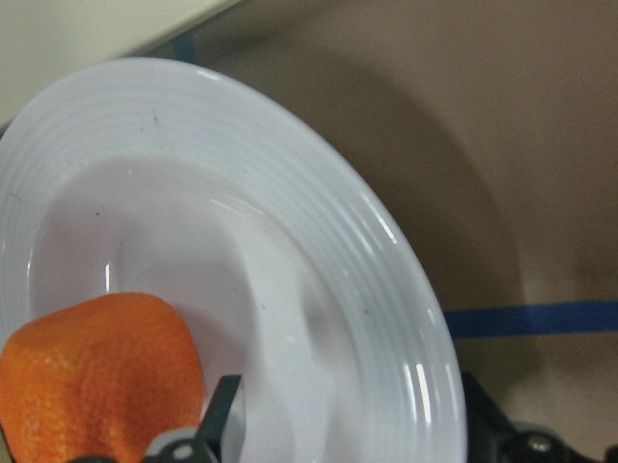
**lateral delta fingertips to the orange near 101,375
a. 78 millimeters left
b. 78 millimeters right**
a.

